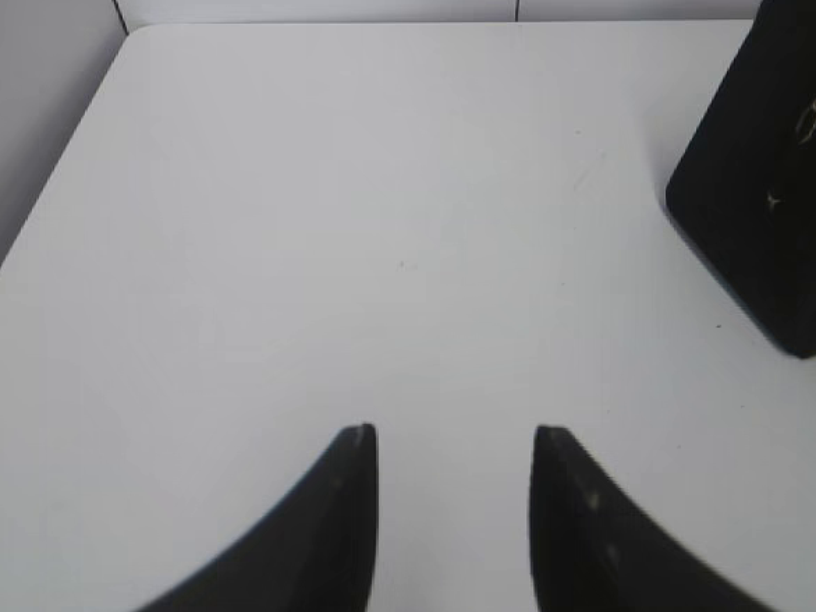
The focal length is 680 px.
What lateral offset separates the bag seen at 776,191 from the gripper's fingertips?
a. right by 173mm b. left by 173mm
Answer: a
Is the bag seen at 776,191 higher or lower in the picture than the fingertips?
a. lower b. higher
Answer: b
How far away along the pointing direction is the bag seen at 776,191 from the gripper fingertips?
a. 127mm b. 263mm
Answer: b
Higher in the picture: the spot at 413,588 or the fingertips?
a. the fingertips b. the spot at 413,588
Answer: a
